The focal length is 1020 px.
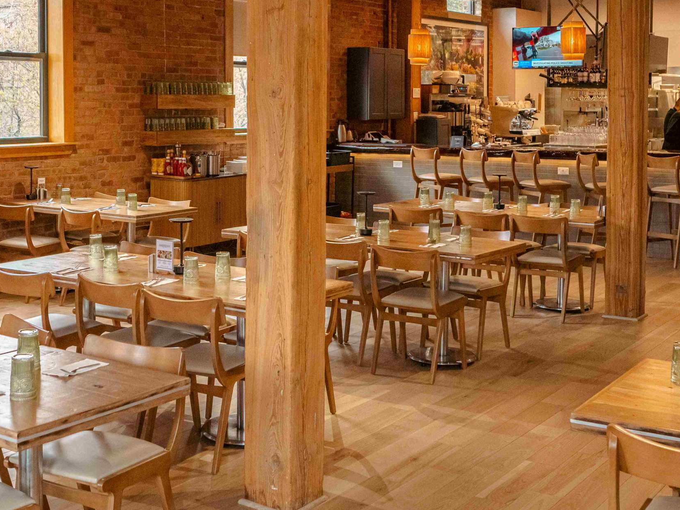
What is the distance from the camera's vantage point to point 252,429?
14.7 feet

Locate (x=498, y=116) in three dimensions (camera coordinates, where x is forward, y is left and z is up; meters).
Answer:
(17.66, -2.70, 2.39)

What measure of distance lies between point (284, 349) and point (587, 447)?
195 centimetres

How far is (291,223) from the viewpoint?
14.1 ft

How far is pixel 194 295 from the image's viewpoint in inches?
208

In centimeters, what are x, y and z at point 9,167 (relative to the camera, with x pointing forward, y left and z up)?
(906, 300, 79)

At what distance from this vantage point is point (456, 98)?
16.0m

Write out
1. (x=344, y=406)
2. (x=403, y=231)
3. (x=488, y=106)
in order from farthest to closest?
(x=488, y=106), (x=403, y=231), (x=344, y=406)

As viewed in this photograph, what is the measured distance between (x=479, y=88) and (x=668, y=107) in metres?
3.61

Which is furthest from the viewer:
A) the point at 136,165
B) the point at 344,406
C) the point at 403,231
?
the point at 136,165

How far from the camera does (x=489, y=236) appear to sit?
753 cm

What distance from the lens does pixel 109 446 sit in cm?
383

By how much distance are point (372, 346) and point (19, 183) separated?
3800 mm

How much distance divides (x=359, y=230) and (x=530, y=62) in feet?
35.9

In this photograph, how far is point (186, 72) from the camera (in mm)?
10979

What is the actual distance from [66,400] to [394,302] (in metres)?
3.41

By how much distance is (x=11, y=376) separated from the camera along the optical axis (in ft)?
11.4

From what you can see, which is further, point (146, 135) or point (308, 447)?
point (146, 135)

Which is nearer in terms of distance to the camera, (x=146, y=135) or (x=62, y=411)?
(x=62, y=411)

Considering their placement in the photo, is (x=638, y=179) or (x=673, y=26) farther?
(x=673, y=26)

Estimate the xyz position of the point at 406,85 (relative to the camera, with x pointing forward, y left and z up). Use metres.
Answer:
(14.37, -0.94, 2.40)

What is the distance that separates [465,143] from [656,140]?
4038 millimetres

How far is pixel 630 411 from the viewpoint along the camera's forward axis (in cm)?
352
